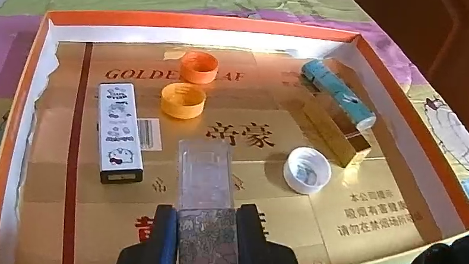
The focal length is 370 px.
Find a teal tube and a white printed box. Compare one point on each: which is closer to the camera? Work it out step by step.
Teal tube: pixel (338, 93), depth ≈ 29.2 cm
White printed box: pixel (121, 134), depth ≈ 21.7 cm
Compare the depths: 21.7 < 29.2
Answer: white printed box
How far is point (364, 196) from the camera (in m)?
0.237
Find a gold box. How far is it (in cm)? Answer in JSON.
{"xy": [332, 129], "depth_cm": 25.6}
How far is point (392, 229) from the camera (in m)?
0.220
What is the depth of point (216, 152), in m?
0.138
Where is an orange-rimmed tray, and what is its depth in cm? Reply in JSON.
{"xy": [21, 122], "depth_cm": 21.1}
